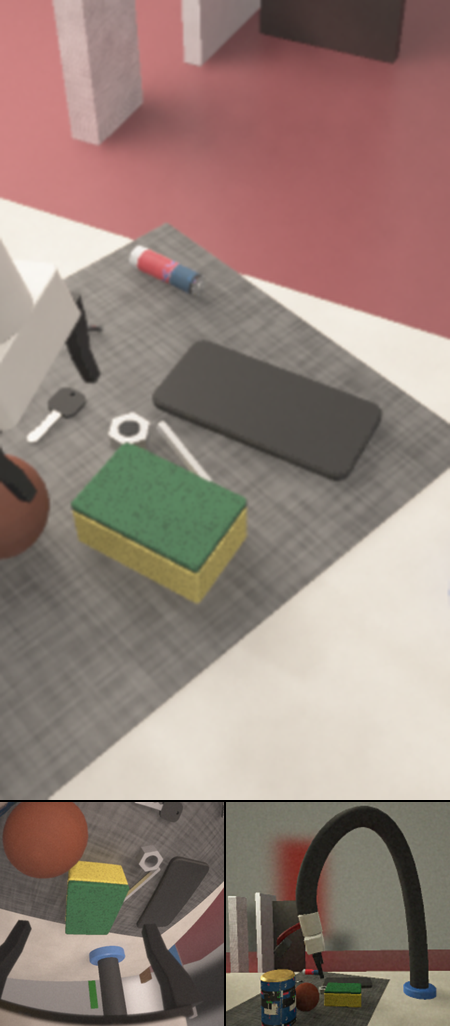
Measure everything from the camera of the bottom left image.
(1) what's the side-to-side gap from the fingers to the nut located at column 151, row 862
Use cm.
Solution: 7.0 cm right.
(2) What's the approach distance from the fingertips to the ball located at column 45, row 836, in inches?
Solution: 0.5 in.
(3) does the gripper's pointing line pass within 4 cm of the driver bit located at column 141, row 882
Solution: No.
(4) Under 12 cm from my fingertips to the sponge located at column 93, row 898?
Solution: Yes.
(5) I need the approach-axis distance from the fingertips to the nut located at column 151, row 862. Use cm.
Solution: 9.4 cm.
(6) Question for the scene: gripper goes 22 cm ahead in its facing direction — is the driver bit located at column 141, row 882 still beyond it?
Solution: No.
